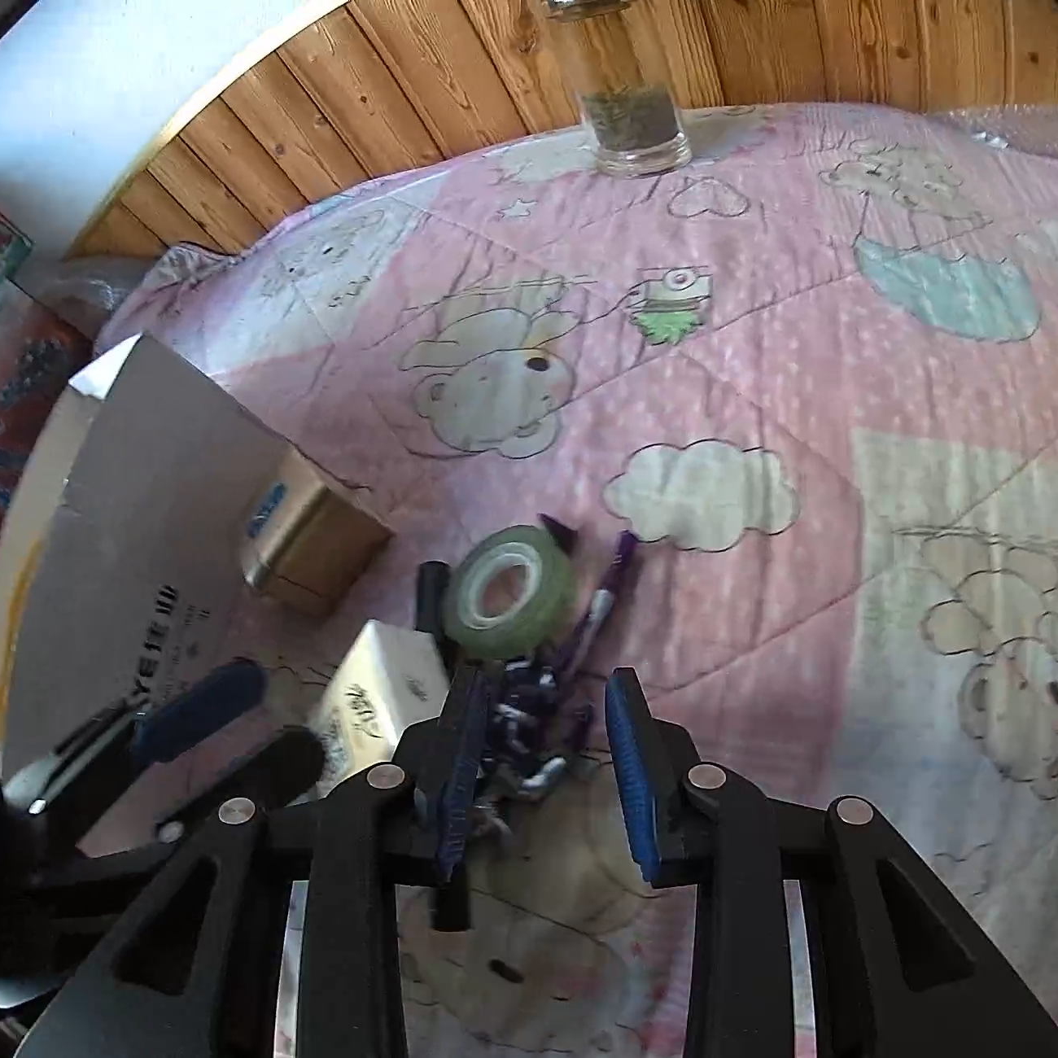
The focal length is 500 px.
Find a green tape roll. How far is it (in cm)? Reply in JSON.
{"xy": [504, 633], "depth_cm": 16.2}
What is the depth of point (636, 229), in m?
0.235
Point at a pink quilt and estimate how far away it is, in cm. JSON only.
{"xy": [876, 369], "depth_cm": 16.0}
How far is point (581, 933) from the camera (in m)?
0.128
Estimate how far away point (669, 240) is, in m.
0.223
